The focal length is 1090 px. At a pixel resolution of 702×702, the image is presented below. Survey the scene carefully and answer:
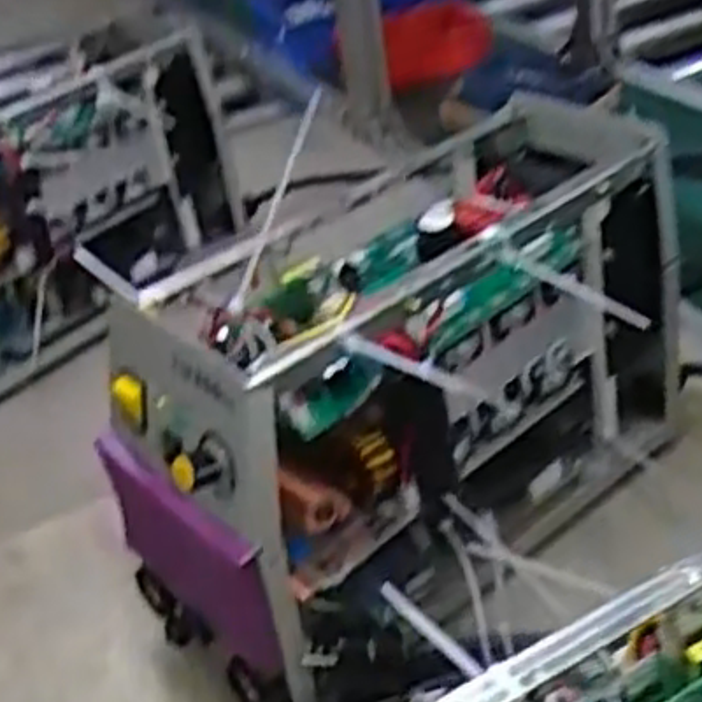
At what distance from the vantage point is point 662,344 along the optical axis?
2.567ft

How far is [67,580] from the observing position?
77.1 centimetres

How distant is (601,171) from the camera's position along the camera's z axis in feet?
2.173

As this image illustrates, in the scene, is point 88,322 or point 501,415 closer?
point 501,415

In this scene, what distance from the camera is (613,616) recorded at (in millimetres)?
377

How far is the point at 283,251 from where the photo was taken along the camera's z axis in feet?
2.135

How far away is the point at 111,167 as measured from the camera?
96.1 centimetres

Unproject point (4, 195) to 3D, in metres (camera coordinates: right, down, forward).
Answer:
(-0.291, -0.131, 0.917)

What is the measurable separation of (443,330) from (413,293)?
0.036 metres

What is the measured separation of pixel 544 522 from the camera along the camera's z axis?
73.1cm

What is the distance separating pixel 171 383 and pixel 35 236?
0.420m

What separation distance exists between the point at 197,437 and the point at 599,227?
28.7 cm

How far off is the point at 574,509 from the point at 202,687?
0.902 ft

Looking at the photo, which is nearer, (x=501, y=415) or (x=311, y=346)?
(x=311, y=346)

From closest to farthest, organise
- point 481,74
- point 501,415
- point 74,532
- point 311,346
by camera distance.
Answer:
point 311,346 < point 501,415 < point 74,532 < point 481,74

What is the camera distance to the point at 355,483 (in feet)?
2.094

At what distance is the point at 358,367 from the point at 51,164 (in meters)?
0.470

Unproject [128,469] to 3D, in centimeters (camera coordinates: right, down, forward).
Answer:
(-12.2, 6.5, 60.4)

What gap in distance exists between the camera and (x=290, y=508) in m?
0.605

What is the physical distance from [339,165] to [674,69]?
596 mm

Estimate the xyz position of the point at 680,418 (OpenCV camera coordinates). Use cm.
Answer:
(24.0, 4.9, 79.6)

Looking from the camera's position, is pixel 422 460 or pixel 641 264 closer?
pixel 422 460

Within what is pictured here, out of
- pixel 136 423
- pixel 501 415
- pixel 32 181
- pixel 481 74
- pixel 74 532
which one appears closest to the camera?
pixel 136 423
